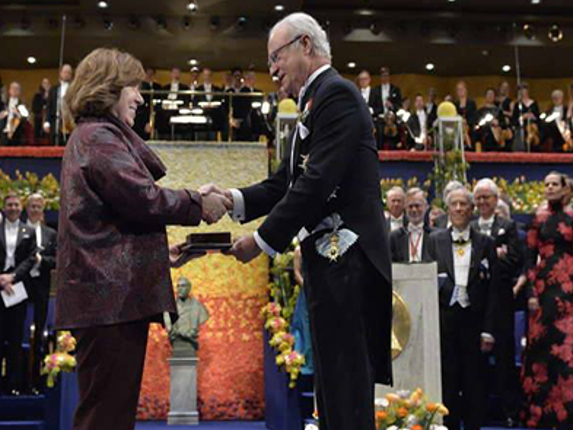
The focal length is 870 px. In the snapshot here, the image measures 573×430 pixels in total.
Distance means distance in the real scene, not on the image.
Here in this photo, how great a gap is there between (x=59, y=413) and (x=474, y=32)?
11928mm

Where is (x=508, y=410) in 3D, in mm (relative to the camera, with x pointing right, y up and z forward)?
(1513, -1337, 5994)

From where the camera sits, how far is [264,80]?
18.4m

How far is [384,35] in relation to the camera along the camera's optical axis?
15.9 meters

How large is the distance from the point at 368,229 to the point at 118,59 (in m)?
0.92

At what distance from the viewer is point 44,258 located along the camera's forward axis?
6984 mm

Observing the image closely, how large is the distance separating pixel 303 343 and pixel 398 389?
2014mm

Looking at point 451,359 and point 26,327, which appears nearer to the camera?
point 451,359

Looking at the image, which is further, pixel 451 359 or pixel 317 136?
pixel 451 359

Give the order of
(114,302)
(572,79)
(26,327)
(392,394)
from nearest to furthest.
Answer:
(114,302)
(392,394)
(26,327)
(572,79)

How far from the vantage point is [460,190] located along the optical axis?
17.4 feet

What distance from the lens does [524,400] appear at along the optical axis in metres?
5.81

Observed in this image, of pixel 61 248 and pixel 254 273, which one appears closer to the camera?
pixel 61 248

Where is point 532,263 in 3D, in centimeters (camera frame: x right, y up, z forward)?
(165, -32, 590)

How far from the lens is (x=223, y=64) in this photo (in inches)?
696

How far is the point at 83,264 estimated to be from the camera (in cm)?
248

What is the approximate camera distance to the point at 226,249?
2.70 m

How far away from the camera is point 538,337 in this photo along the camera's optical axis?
5684 millimetres

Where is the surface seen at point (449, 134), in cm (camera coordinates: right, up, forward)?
(193, 95, 1043)

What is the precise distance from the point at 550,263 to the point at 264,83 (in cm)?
1323

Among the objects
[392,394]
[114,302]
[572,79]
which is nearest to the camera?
[114,302]

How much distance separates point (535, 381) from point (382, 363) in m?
3.40

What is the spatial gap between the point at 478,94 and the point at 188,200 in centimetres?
1660
